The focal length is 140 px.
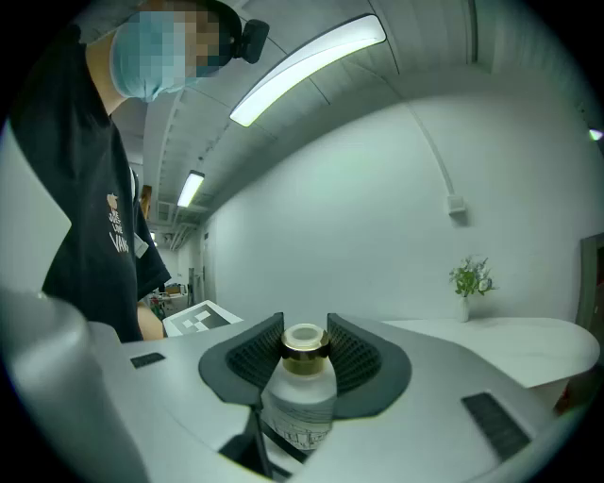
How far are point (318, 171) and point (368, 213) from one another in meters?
0.574

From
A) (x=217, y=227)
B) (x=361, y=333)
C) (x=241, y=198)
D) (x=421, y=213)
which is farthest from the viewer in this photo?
(x=217, y=227)

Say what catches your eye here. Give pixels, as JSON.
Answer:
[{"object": "small bottle", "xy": [300, 395]}]

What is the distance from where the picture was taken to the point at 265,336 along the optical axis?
81 mm

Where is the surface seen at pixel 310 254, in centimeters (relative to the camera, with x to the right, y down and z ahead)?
(6.4, 8.7, 111.3)

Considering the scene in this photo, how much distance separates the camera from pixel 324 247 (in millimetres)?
1044

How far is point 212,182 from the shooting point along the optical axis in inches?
90.22

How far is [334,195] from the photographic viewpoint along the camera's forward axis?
3.333ft

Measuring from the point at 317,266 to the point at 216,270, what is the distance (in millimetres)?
2142

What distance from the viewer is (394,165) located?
0.749 metres

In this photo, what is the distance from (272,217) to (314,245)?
1.992 ft

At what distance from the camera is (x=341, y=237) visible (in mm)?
966

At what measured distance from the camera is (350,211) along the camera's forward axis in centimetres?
93.1

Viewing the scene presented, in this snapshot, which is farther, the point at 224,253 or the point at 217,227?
the point at 217,227

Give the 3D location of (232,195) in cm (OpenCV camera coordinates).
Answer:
(-114.8, -77.8, 212.8)

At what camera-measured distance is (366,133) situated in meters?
0.866

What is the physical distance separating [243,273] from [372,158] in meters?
1.826

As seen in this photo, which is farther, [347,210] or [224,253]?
[224,253]
